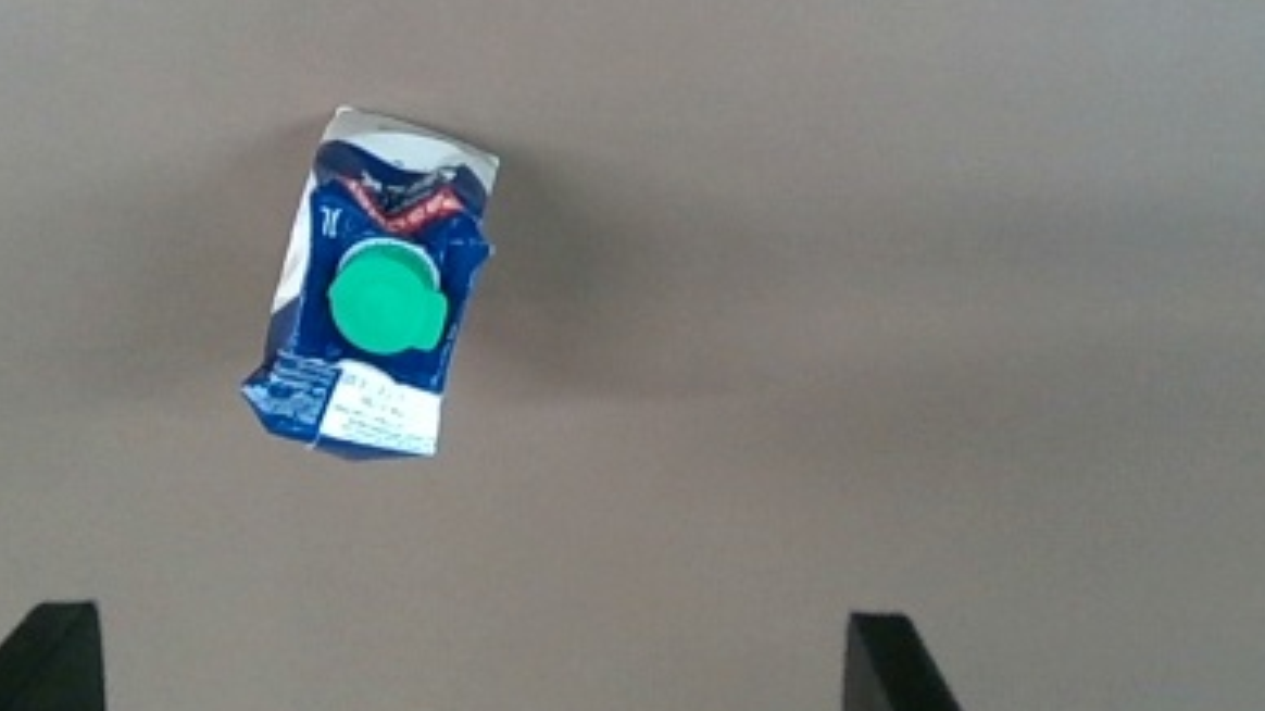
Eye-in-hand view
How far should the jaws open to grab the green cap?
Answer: My estimate is 3.4 cm.
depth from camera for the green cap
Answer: I'd estimate 37.2 cm.
